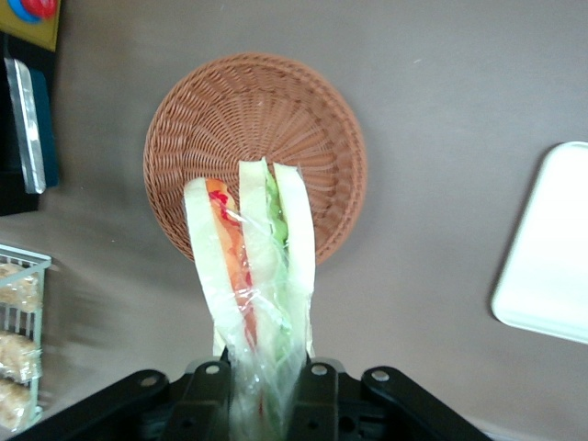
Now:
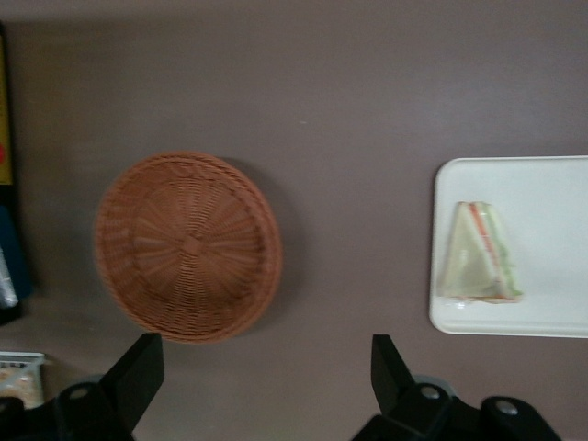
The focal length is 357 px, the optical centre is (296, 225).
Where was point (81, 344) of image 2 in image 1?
[97, 255]
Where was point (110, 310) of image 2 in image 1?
[139, 225]
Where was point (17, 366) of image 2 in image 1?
[20, 264]
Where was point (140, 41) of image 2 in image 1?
out of view
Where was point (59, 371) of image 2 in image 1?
[63, 279]
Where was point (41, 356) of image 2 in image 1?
[48, 259]
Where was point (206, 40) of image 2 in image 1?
out of view
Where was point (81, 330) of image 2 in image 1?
[100, 240]
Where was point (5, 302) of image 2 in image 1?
[34, 186]
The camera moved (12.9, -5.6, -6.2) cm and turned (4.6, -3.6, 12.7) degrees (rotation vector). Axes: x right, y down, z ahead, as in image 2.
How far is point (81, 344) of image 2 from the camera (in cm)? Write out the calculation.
Same point in image 1: (97, 255)
Lens distortion: small
With the camera's turn undone = (97, 255) rotated by (-4.6, 3.6, -12.7) degrees = (137, 323)
Parallax in x = 137 − 81 = 56 px
Pixels from centre = 137 − 296 = -159 px
Depth = (focal length × move right − pixels from centre × move ahead) / parallax = (357 × 12.9 − (-159) × (-6.2)) / 56 = (4605.3 − 985.8) / 56 = 3619.5 / 56 = 64.6 cm
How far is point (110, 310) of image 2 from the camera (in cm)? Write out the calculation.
Same point in image 1: (139, 225)
Lens distortion: small
With the camera's turn undone = (139, 225) rotated by (-4.6, 3.6, -12.7) degrees = (171, 285)
Parallax in x = 171 − 110 = 61 px
Pixels from centre = 171 − 296 = -125 px
Depth = (focal length × move right − pixels from centre × move ahead) / parallax = (357 × 12.9 − (-125) × (-6.2)) / 61 = (4605.3 − 775) / 61 = 3830.3 / 61 = 62.8 cm
